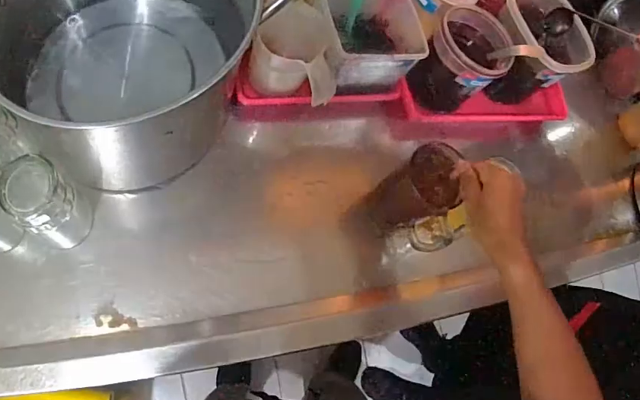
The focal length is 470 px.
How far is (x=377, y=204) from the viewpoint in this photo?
0.682 meters

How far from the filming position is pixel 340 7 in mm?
683

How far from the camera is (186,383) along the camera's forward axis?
1.292 metres

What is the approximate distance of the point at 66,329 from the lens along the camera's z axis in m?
0.544

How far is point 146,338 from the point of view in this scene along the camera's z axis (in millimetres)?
755

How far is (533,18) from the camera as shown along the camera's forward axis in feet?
2.258

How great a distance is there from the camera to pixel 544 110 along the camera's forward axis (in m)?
0.838

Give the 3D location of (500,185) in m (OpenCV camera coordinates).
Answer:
(0.202, -0.019, 0.500)

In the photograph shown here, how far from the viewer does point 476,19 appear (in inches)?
27.19

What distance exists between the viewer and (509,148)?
0.826 m
